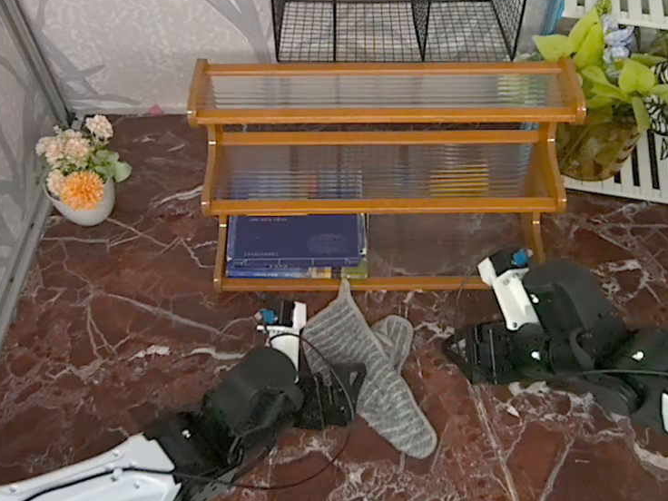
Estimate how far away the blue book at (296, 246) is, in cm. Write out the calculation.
Edge pixels: (224, 246), (368, 246)
Actual size ≈ 21.6 cm
Apparent size = 368 − 224 = 144 px
Focal length ≈ 670 px
Distance = focal length × actual size / apparent size = 670 × 21.6 / 144 = 100.5 cm
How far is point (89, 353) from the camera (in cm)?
94.1
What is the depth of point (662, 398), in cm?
55.7
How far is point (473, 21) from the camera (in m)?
1.10
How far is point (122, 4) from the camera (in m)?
1.09
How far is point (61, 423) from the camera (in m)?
0.88
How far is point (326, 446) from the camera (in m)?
0.85
